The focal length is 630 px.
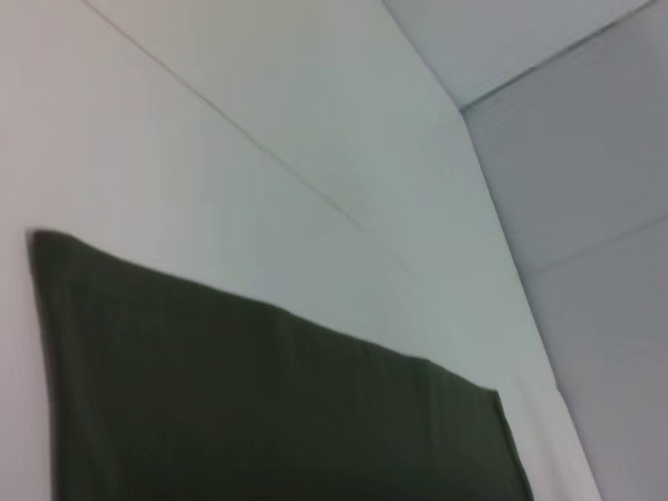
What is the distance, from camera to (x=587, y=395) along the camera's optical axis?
929mm

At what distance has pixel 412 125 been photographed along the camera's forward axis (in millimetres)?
868

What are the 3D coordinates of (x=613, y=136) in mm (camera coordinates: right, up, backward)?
(464, 193, -1041)

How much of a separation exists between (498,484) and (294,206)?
0.304m

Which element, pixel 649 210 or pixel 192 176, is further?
pixel 649 210

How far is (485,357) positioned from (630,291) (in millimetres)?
373

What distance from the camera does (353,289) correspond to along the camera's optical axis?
472 mm

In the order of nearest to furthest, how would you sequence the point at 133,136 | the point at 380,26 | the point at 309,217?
the point at 133,136 → the point at 309,217 → the point at 380,26

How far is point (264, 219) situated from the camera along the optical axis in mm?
401

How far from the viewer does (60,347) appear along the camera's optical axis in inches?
9.05

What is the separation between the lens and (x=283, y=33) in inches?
22.95

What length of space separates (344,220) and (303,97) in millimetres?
121

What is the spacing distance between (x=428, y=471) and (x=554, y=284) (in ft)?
2.134

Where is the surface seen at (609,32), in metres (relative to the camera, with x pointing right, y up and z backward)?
(0.486, 0.383, -1.106)

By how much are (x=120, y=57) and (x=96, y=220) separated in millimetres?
115

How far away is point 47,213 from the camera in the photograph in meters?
0.252

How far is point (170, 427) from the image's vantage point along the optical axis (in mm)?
256

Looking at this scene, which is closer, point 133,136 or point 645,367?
point 133,136

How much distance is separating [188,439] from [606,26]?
1.108 metres

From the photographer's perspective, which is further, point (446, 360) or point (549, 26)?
point (549, 26)

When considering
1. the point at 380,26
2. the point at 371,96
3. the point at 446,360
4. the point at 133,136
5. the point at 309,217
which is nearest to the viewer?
the point at 133,136

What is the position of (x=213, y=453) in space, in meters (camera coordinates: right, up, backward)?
(-0.048, -0.084, -0.270)

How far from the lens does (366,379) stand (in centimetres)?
42.7
